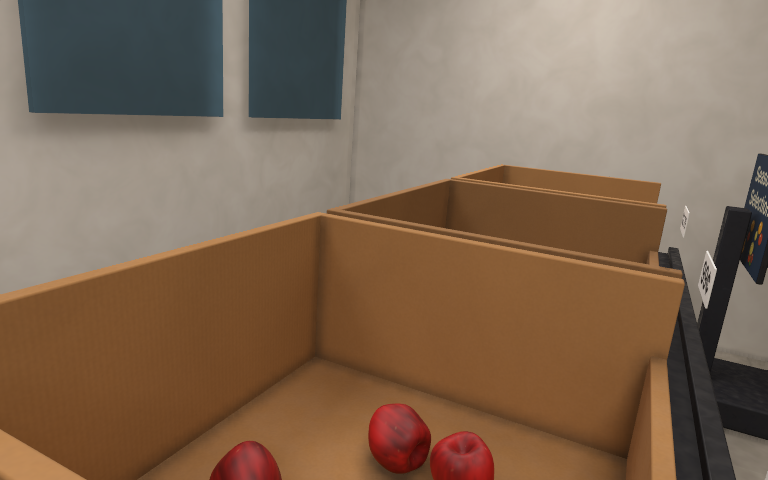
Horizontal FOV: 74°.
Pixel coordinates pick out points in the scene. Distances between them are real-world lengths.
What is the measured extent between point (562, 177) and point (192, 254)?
2.366 m

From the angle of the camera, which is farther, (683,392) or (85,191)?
(85,191)

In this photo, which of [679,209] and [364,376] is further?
[679,209]

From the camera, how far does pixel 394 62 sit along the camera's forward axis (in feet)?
16.384

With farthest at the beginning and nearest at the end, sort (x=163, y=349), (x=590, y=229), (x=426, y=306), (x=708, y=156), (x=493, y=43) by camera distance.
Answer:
(x=493, y=43) → (x=708, y=156) → (x=590, y=229) → (x=426, y=306) → (x=163, y=349)

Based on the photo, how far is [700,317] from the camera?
3341mm

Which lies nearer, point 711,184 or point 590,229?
point 590,229

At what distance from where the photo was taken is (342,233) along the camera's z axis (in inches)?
50.56

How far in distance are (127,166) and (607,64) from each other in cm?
368.9

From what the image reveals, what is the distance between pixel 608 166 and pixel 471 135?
4.051ft

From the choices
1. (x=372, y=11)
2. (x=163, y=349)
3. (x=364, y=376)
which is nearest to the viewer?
(x=163, y=349)

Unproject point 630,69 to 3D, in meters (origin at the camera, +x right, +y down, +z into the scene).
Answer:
(1.987, -1.375, 4.099)

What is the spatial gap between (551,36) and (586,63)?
1.239ft

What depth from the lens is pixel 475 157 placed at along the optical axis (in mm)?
4813

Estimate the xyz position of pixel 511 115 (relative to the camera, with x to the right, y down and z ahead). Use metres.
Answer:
(1.151, -1.124, 4.589)

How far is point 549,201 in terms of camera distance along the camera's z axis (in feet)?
6.527

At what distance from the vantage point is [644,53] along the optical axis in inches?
158.81

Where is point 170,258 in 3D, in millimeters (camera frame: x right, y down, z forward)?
(-375, 33, 893)

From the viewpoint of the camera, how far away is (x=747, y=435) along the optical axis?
3056 millimetres

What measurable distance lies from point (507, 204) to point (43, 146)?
7.700 feet

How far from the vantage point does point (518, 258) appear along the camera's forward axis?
1092mm

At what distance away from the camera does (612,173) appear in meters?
4.307

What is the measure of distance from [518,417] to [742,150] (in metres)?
3.789
